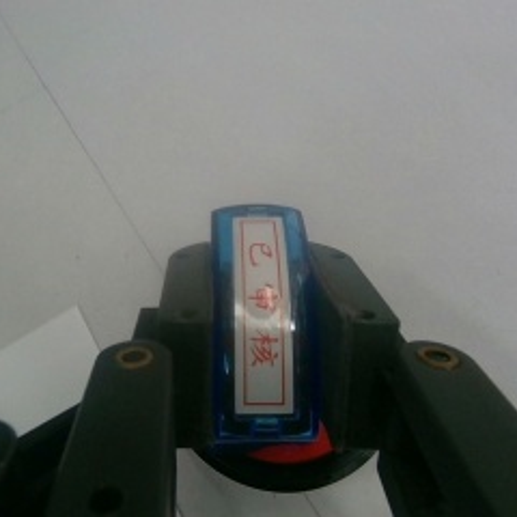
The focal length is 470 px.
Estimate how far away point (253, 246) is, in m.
0.09
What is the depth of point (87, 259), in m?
0.17
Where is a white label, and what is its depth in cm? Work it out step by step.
Location: (263, 352)
Opposite edges: (261, 218), (265, 412)
Size in pixels = √((265 - 261)² + (412 - 218)²) = 194 px
Real size ≈ 3.8 cm
Depth = focal length · real size / size in pixels = 470 · 3.8 / 194 = 9.2 cm
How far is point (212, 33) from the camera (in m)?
0.21
